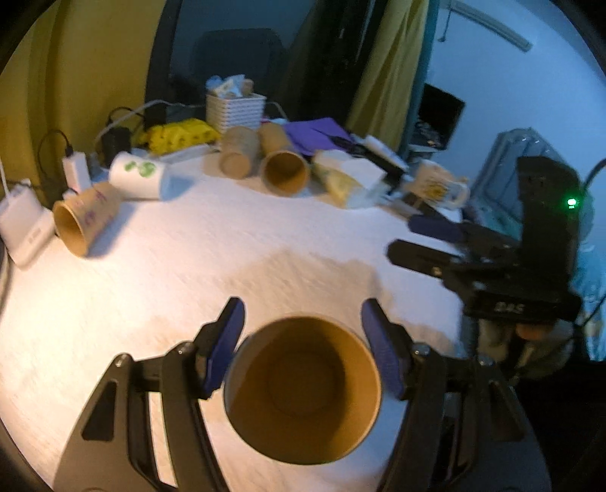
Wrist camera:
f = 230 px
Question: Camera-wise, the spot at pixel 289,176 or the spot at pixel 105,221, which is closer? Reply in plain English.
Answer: The spot at pixel 289,176 and the spot at pixel 105,221 differ in depth, and the closer of them is the spot at pixel 105,221.

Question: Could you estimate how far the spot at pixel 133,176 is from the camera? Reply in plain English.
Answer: The range from the camera to the spot at pixel 133,176 is 0.242 metres.

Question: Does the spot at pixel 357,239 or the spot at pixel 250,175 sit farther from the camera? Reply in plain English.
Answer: Measured from the camera, the farther of the spot at pixel 357,239 and the spot at pixel 250,175 is the spot at pixel 250,175.

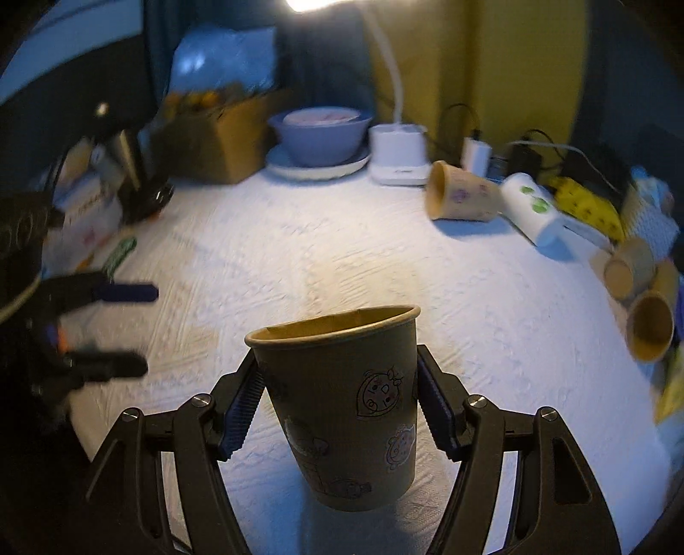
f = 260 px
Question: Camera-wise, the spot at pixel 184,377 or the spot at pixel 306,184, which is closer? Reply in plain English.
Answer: The spot at pixel 184,377 and the spot at pixel 306,184 differ in depth, and the closer of them is the spot at pixel 184,377.

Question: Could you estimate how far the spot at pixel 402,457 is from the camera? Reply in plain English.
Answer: The range from the camera to the spot at pixel 402,457 is 0.088 metres.

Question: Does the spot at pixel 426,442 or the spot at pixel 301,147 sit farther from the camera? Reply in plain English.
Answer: Measured from the camera, the farther of the spot at pixel 426,442 and the spot at pixel 301,147 is the spot at pixel 301,147.

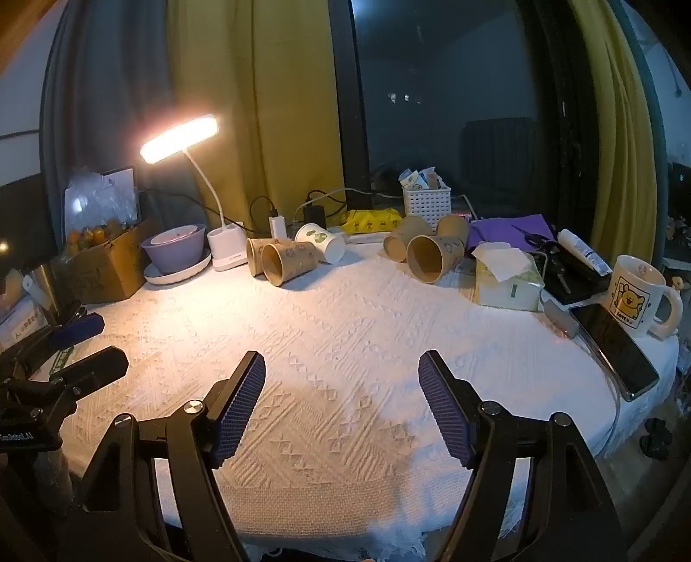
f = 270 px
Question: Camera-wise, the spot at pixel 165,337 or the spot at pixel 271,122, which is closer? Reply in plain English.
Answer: The spot at pixel 165,337 and the spot at pixel 271,122 differ in depth, and the closer of them is the spot at pixel 165,337.

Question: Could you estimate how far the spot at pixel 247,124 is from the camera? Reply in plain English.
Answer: The range from the camera to the spot at pixel 247,124 is 0.484 metres.

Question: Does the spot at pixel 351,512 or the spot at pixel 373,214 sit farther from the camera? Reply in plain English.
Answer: Measured from the camera, the farther of the spot at pixel 351,512 and the spot at pixel 373,214 is the spot at pixel 373,214.

